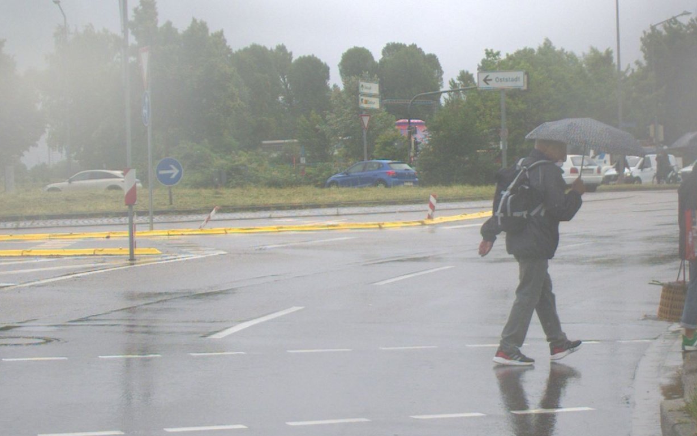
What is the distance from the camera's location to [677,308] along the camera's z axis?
14.8 metres

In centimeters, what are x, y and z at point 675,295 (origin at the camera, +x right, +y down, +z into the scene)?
(251, 59, 1483)

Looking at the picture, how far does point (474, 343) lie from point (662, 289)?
3650 cm

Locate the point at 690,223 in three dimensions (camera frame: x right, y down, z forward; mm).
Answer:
(2608, 44, 14742)

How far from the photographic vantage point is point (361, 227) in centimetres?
3418

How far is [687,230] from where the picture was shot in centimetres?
1468

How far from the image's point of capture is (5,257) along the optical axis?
27261mm

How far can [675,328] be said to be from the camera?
1477 cm

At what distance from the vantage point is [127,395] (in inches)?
1033

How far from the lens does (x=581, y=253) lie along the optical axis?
13.8 m

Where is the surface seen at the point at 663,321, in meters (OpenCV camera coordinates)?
(2.39, 0.78, 14.66)

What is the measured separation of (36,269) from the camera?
24.3 meters

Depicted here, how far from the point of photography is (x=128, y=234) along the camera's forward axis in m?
32.5
